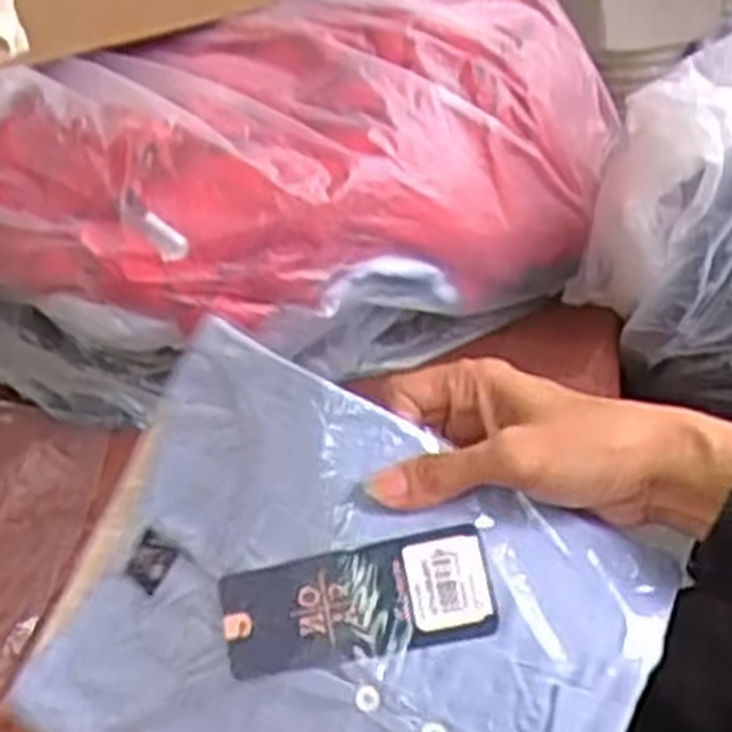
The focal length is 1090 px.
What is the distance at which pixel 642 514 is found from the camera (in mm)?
471

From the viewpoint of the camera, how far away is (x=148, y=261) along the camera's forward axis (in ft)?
2.239

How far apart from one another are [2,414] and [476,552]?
1.392ft

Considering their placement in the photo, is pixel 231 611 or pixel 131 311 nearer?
pixel 231 611

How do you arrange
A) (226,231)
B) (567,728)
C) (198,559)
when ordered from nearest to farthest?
(567,728)
(198,559)
(226,231)

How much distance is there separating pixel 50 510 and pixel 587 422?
40.4cm

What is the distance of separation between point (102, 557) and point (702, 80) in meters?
0.512

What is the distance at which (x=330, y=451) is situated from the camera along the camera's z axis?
482 mm

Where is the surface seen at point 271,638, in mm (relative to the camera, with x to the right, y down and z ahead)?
(-41, 118, 475)

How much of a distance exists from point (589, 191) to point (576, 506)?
0.458 m

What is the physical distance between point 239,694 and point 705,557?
20.6 centimetres

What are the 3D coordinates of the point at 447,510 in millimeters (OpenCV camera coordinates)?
(35, 61, 471)

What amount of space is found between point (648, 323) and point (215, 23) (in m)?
0.395

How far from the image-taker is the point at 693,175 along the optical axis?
0.743m

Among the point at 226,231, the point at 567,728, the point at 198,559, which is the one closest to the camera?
the point at 567,728

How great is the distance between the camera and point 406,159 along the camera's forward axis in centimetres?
73.6

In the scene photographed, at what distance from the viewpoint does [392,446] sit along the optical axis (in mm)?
482

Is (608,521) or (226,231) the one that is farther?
(226,231)

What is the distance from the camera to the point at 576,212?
0.855 meters

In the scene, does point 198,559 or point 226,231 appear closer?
point 198,559

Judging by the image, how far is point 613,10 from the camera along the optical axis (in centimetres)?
111.6

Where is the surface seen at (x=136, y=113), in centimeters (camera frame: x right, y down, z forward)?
(-15.1, -16.6, 70.0)

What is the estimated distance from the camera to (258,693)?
47.6 cm
